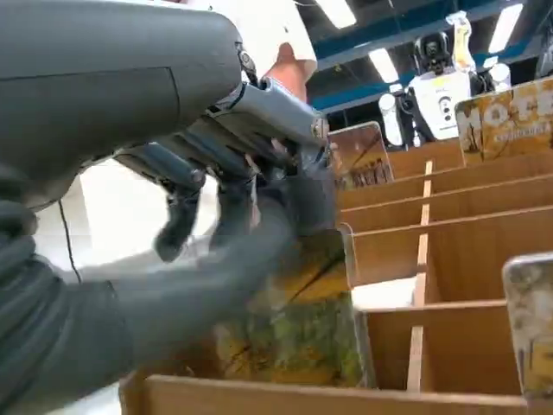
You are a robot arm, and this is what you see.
In this image, the depth of the surface at <371, 255> is roughly 14.8 cm.
The camera is separated from the surface at <405, 272> by 14.2 cm.
Seen from the camera, the surface at <465, 277> lies at a depth of 13.3 cm.
The surface at <490, 105> lies at a distance from the surface at <501, 100> of about 0.5 cm.
The surface at <371, 267> has a depth from the camera of 14.8 cm.
The surface at <371, 267> lies at a distance from the surface at <371, 255> of about 0.5 cm.
The surface at <501, 100> sits 15.1 cm from the camera.
